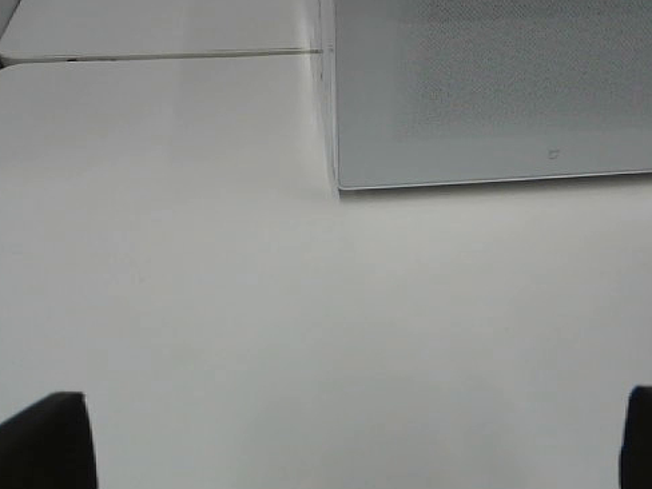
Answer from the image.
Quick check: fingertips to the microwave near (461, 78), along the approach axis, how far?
343mm
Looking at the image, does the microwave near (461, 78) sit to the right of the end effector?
Yes
